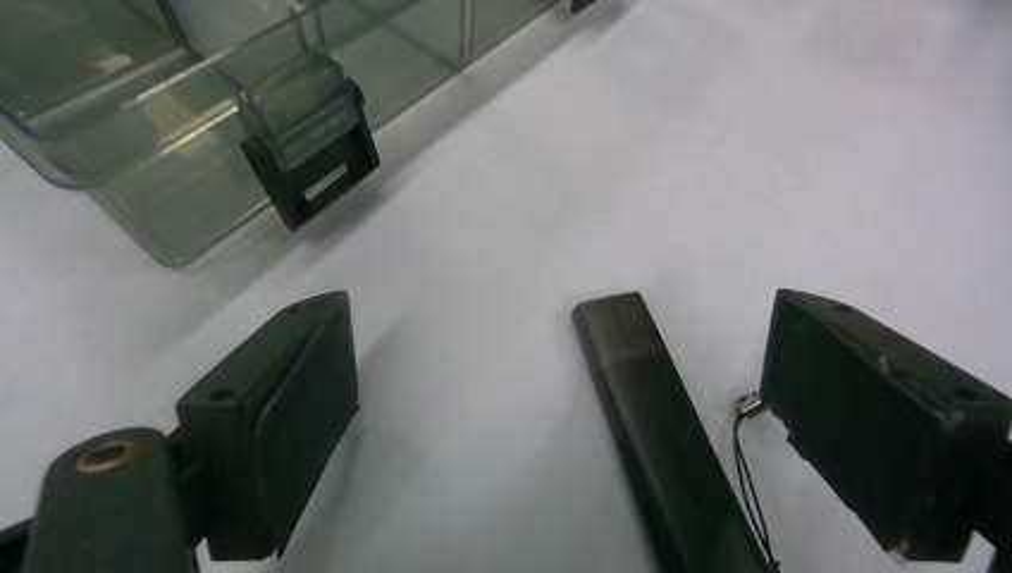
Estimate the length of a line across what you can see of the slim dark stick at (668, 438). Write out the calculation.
True span ≈ 1.7 cm
Edge pixels: (620, 461), (701, 424)
Span in the image = √((701 − 620)² + (461 − 424)²) = 89 px
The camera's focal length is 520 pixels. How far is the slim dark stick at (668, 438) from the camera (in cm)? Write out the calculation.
Distance from the camera = focal length × true span / span in the image = 520 × 1.7 / 89 = 9.9 cm
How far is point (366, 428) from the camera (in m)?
0.10
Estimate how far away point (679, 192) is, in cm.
14.3
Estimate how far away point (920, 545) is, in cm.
6.5
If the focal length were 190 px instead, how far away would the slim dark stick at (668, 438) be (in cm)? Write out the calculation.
Distance from the camera = focal length × true span / span in the image = 190 × 1.7 / 89 = 3.6 cm
